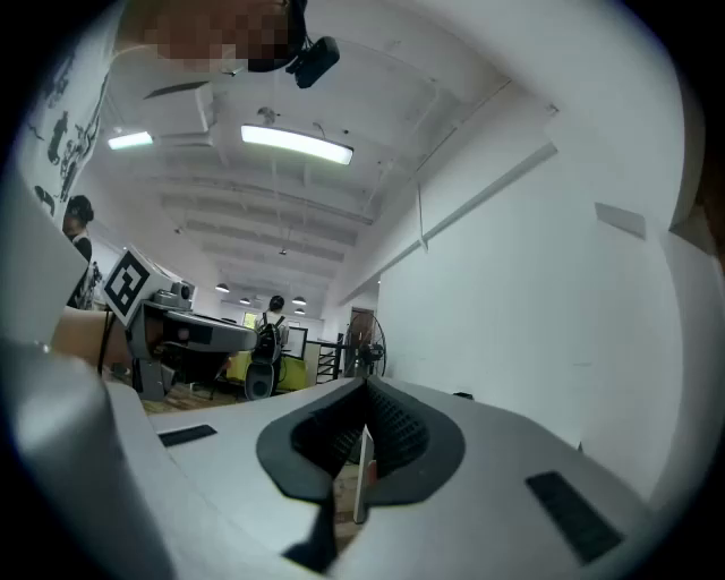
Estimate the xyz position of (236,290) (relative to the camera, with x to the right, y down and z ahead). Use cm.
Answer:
(-411.5, -1.5, 476.1)

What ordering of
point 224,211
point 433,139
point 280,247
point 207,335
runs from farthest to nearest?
point 280,247 > point 224,211 > point 433,139 > point 207,335

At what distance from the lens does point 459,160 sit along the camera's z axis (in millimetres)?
1242

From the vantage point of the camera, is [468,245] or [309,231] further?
[309,231]

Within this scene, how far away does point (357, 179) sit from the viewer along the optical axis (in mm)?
2510

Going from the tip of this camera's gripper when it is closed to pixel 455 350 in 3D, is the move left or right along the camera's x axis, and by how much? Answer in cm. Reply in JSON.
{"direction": "right", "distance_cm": 63.2}

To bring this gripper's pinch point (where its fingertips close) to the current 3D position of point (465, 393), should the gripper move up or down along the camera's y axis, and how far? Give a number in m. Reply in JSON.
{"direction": "down", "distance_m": 0.576}

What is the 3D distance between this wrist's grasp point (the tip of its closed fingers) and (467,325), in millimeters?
1160

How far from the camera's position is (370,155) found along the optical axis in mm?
2041

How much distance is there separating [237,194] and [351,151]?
2783mm

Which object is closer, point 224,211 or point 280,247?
point 224,211

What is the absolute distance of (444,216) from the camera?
53.51 inches

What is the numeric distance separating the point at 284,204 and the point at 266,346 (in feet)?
8.991

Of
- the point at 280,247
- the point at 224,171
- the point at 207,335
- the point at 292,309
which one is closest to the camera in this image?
the point at 207,335

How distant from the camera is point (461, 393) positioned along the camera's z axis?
0.887m

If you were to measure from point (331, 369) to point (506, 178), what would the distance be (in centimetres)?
402.4

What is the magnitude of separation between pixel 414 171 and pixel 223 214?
393.2 centimetres

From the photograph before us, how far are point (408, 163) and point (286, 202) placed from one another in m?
2.395

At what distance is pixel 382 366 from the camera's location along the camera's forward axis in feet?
6.453

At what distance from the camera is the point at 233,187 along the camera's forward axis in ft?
8.026

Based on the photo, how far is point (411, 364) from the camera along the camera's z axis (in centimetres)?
147.9

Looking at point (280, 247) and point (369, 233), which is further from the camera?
point (280, 247)

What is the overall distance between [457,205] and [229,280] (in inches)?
244.99

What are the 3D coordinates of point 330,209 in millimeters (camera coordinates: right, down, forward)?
(-640, -1527, 2982)

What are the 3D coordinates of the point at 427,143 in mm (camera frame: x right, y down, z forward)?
(781, -1835, 1671)

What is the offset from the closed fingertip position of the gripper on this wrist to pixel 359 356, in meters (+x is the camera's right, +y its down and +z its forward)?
(-0.044, 0.615, 1.584)

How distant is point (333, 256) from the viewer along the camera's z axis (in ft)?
15.125
